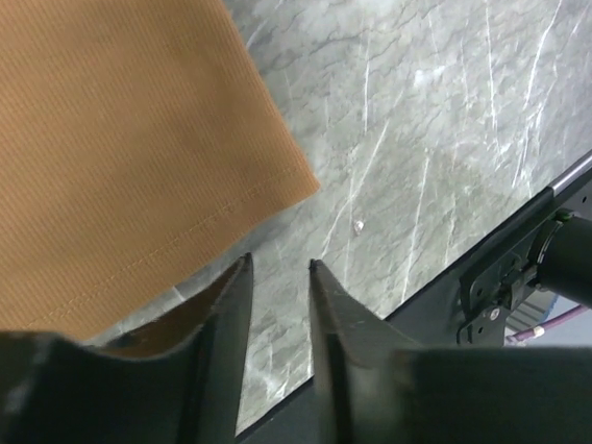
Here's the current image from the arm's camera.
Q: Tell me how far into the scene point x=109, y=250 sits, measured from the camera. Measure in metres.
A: Depth: 0.147 metres.
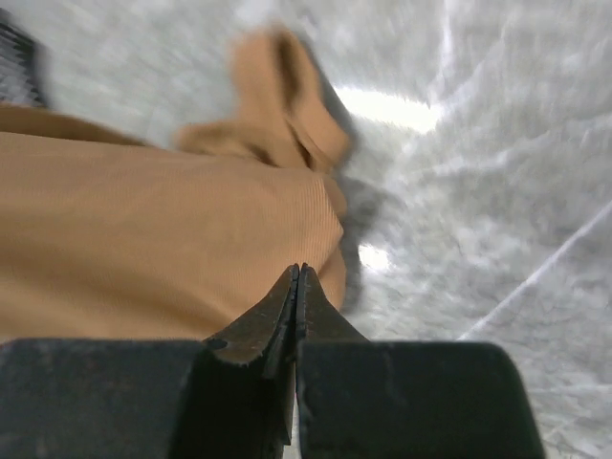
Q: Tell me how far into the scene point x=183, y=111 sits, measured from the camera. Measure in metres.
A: Depth: 0.306 metres.
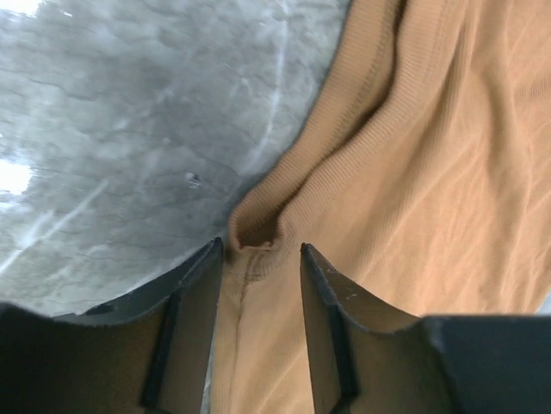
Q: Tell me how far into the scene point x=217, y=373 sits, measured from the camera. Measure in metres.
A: Depth: 0.196 metres.
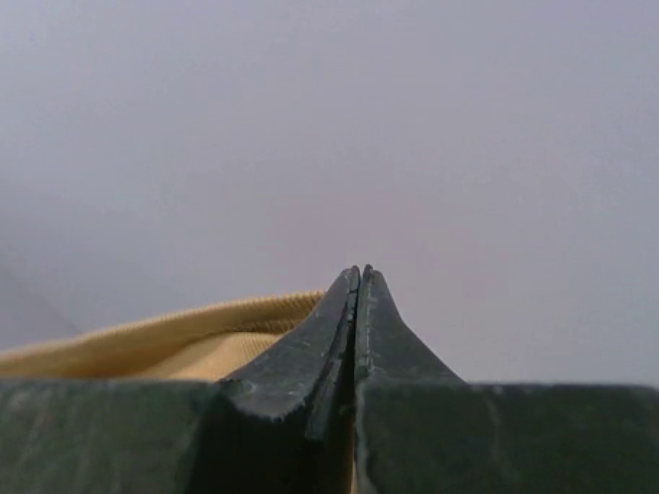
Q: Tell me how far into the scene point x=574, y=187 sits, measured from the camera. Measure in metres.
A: Depth: 0.404 metres.
